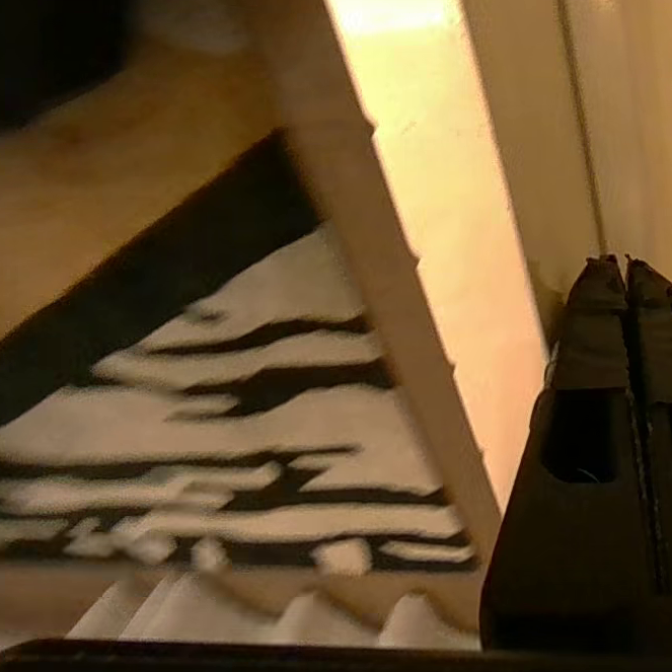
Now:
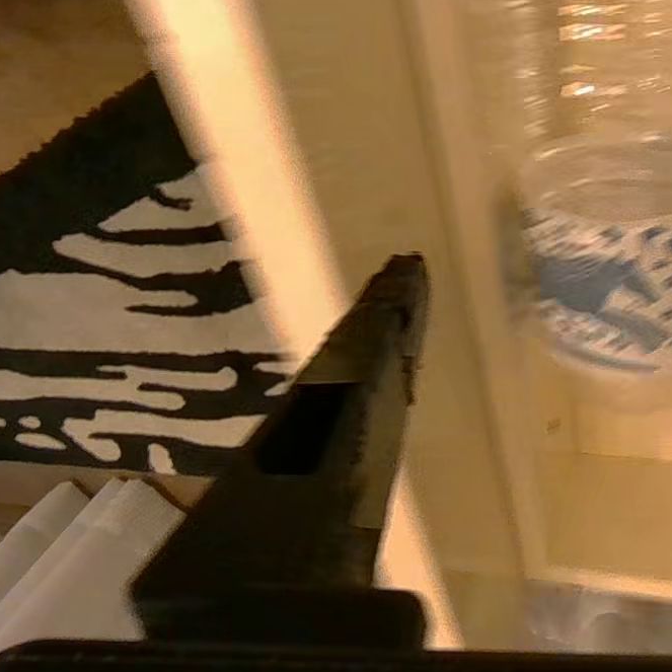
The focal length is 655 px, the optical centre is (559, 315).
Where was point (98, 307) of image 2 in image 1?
[141, 417]
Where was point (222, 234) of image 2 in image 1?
[256, 342]
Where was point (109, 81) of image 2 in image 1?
[142, 216]
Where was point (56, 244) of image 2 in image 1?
[100, 364]
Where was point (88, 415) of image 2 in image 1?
[142, 514]
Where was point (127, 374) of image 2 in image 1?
[173, 476]
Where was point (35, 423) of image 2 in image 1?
[94, 523]
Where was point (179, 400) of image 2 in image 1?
[224, 498]
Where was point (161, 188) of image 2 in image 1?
[197, 304]
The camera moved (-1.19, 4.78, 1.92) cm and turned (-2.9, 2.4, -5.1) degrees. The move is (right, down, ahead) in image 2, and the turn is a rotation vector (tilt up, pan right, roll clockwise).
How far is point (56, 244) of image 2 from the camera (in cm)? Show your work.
Same point in image 1: (100, 364)
Lens distortion: small
Without the rotation = (100, 364) rotated by (2.9, -2.4, 5.1) degrees = (57, 288)
Parallax in y = 288 - 244 = 44 px
Pixels from centre = 288 - 315 = -27 px
Depth = (focal length * move down - pixels from centre * move ahead) / parallax = (655 * 4.78 - (-27) * 1.92) / 44 = (3130.9 - (-51.84)) / 44 = 3182.74 / 44 = 72.3 cm
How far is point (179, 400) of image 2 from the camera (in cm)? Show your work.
Same point in image 1: (224, 498)
Lens distortion: small
Without the rotation = (224, 498) rotated by (2.9, -2.4, 5.1) degrees = (179, 435)
Parallax in y = 435 - 400 = 35 px
Pixels from centre = 435 - 315 = 120 px
Depth = (focal length * move down - pixels from centre * move ahead) / parallax = (655 * 4.78 - 120 * 1.92) / 35 = (3130.9 - 230.4) / 35 = 2900.5 / 35 = 82.9 cm
